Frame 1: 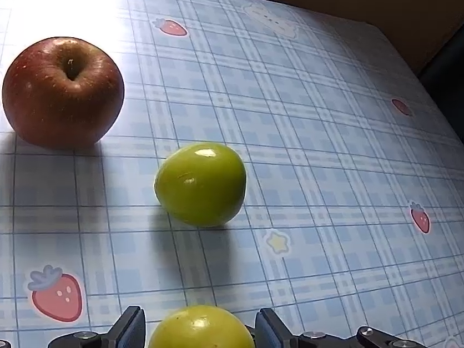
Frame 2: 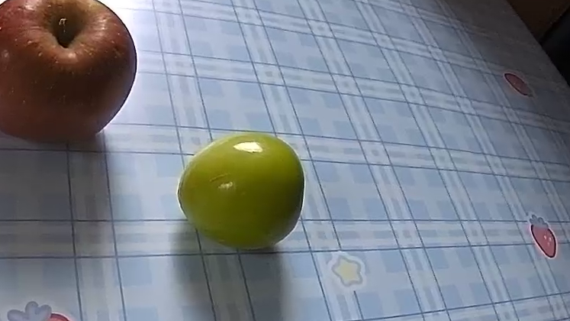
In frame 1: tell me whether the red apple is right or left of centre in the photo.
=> left
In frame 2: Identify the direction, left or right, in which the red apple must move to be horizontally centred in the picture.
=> right
